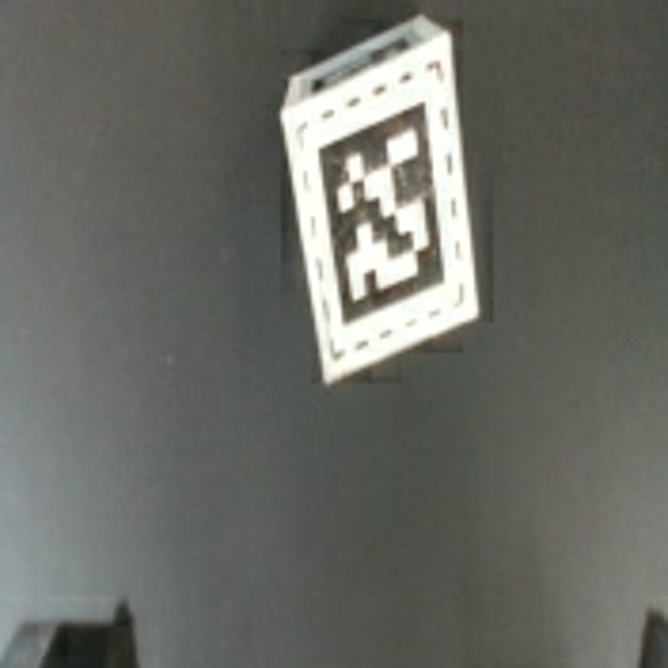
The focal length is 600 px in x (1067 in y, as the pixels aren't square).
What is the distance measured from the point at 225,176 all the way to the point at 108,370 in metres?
0.040

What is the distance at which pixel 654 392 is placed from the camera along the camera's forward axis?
150 mm

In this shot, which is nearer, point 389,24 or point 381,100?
point 381,100

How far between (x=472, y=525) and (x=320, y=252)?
70 mm

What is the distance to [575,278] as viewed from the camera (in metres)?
0.144

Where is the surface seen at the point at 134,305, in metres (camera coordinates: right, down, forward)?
(-0.047, -0.004, 0.144)

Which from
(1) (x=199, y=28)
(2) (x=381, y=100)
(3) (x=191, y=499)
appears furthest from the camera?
(3) (x=191, y=499)

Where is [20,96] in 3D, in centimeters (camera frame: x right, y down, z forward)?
(-6.9, -3.0, 13.5)

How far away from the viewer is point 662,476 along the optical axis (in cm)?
15.4

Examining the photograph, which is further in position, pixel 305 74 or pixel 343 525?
pixel 343 525

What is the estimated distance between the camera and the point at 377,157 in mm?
108

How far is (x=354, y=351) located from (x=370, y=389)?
3.5 centimetres

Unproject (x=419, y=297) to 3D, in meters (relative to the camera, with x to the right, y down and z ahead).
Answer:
(0.016, -0.004, 0.113)

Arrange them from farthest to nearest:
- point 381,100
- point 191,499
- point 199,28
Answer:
point 191,499 → point 199,28 → point 381,100

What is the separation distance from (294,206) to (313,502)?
1.72 inches

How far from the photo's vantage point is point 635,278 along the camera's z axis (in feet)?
0.474

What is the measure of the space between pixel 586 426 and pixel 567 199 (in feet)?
0.112

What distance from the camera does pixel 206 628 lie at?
0.527 ft

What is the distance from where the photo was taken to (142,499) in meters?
0.154

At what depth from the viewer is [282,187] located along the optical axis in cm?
13.9

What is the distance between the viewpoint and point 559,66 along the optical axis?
13.5 cm

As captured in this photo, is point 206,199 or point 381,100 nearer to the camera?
point 381,100
